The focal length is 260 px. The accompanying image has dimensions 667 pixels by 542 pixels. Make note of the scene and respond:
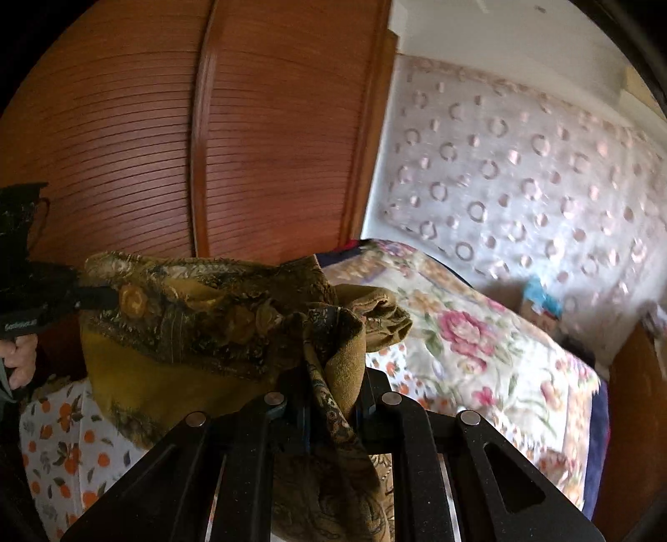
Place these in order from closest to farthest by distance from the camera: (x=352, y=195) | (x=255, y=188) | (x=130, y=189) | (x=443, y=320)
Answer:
1. (x=130, y=189)
2. (x=255, y=188)
3. (x=443, y=320)
4. (x=352, y=195)

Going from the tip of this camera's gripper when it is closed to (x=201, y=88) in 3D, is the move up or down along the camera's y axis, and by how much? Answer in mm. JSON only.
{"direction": "up", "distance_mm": 539}

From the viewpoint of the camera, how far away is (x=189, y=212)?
0.646 metres

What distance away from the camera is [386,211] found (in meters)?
2.032

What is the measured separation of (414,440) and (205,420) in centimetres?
6.6

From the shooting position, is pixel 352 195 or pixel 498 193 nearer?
pixel 352 195

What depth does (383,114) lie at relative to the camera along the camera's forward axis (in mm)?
1707

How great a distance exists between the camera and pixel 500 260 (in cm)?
151.1

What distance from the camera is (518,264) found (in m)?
1.424

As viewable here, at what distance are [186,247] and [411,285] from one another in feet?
2.885

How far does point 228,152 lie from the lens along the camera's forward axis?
0.626m

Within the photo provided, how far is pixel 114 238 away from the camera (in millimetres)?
499

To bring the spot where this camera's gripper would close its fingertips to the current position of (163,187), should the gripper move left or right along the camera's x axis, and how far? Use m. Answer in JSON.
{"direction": "left", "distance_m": 0.451}

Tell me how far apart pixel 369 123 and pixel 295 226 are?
549 millimetres

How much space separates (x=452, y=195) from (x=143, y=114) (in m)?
1.783

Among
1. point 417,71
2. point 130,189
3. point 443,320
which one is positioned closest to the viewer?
point 130,189

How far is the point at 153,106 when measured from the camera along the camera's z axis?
405 mm

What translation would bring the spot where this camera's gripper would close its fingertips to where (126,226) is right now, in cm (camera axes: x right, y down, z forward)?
(-54.3, -19.4, 38.6)

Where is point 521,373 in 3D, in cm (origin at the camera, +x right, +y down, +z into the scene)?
(70.0, 32.5, 74.0)

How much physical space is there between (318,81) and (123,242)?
2.576 ft

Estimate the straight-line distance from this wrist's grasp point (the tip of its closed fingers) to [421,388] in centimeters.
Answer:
65.4

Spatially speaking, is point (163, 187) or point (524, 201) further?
point (524, 201)

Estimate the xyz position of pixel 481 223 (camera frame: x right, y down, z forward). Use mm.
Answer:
(1008, -422, 1528)

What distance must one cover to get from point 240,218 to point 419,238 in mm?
1480

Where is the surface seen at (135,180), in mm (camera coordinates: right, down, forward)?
(-498, -267, 478)

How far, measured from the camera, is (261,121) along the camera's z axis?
64.1 cm

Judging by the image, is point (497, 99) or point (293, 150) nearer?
point (293, 150)
